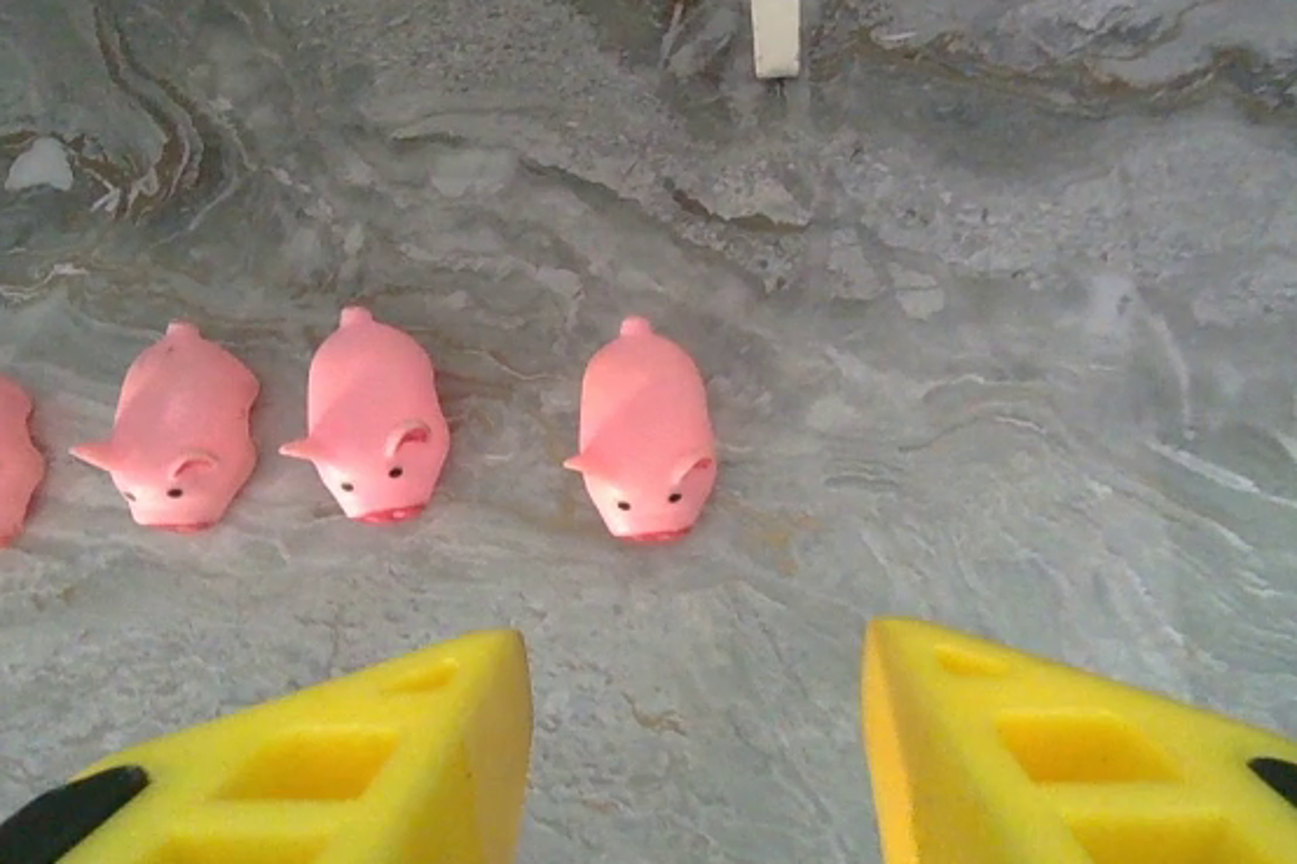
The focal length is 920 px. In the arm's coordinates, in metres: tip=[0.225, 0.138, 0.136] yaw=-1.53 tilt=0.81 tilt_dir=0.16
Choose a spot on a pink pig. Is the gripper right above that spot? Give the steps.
Pink pig: pixel (644, 460)
Going straight down, the gripper lands at: (765, 666)
Error right in the image ≈ -0.022 m
Error up in the image ≈ 0.043 m
Image right, in the arm's axes = (cos(yaw), sin(yaw)) = (cos(-1.53), sin(-1.53)) = (0.041, -0.999)
Image up, in the arm's axes = (-sin(yaw), cos(yaw)) = (0.999, 0.041)
Move = error right × image right + error up × image up = -0.022 × (0.041, -0.999) + 0.043 × (0.999, 0.041) = (0.042, 0.024) m
Goal = tip + move = (0.225, 0.138) + (0.042, 0.024) = (0.267, 0.162) m
Distance to move = √(0.042² + 0.024²) = 0.048 m
Lined up (within 0.02 m)? 0.048 ≥ 0.02, so no
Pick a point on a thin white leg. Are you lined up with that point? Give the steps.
Thin white leg: pixel (773, 17)
Going straight down, the gripper lands at: (765, 666)
Error right in the image ≈ 0.011 m
Error up in the image ≈ 0.150 m
Image right, in the arm's axes = (cos(yaw), sin(yaw)) = (cos(-1.53), sin(-1.53)) = (0.041, -0.999)
Image up, in the arm's axes = (-sin(yaw), cos(yaw)) = (0.999, 0.041)
Move = error right × image right + error up × image up = 0.011 × (0.041, -0.999) + 0.150 × (0.999, 0.041) = (0.150, -0.005) m
Goal = tip + move = (0.225, 0.138) + (0.150, -0.005) = (0.375, 0.133) m
Distance to move = √(0.150² + (-0.005)²) = 0.150 m
Lined up (within 0.02 m)? 0.150 ≥ 0.02, so no
